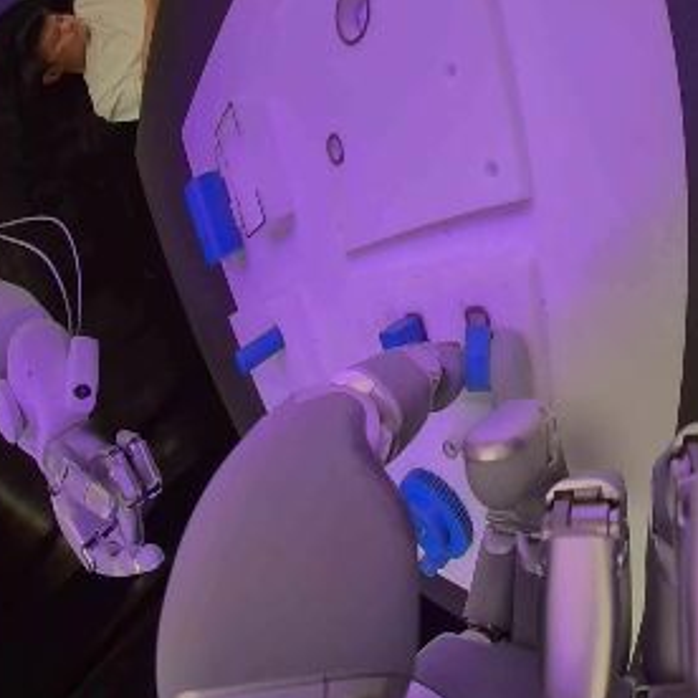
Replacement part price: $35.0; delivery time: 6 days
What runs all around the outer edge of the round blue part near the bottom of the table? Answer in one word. Teeth
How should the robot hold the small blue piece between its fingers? Gently pinch it by its sides
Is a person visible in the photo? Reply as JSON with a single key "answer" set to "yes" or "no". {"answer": "yes"}
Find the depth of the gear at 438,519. 201 mm
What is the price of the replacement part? The replacement part costs $35.0.
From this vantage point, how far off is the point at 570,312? 107 mm
